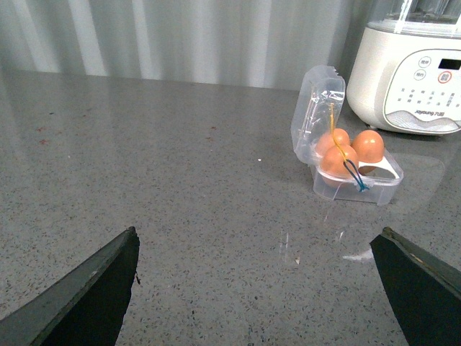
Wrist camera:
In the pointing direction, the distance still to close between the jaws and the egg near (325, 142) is 236 millimeters.
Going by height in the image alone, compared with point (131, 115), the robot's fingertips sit lower.
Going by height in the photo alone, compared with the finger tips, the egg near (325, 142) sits higher.
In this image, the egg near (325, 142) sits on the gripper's right.
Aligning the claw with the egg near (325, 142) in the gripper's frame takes 105 millimeters to the right and 64 millimeters down.
